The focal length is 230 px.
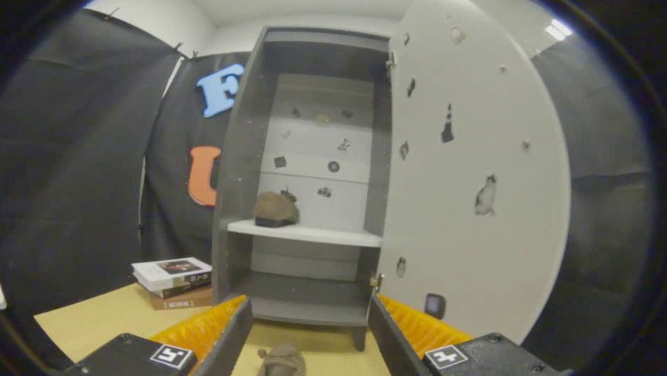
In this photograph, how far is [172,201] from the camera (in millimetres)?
852

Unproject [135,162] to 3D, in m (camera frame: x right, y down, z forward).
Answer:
(-0.906, -0.168, 0.767)

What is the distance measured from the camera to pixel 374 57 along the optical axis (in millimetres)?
581

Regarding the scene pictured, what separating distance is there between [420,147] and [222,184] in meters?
0.388

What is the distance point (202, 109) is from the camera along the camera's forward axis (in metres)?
0.933

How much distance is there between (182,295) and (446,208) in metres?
0.734

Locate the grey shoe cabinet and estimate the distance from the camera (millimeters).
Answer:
[235,185], 502 millimeters

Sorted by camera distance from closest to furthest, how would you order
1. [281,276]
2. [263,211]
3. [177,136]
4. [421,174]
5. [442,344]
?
[442,344] < [421,174] < [263,211] < [281,276] < [177,136]

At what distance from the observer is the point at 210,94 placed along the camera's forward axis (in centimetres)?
94.7

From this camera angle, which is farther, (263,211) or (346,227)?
(346,227)

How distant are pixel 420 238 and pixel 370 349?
398 mm

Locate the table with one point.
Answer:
(86, 320)

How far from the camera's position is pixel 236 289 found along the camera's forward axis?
49.9 centimetres

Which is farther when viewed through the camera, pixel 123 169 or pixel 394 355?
pixel 123 169

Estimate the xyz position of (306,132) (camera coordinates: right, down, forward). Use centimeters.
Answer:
(-8.7, -21.5, 75.4)

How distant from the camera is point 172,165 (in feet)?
2.867

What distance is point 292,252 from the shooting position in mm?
686

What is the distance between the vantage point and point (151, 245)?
81.5 cm

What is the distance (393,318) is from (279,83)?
0.888 metres
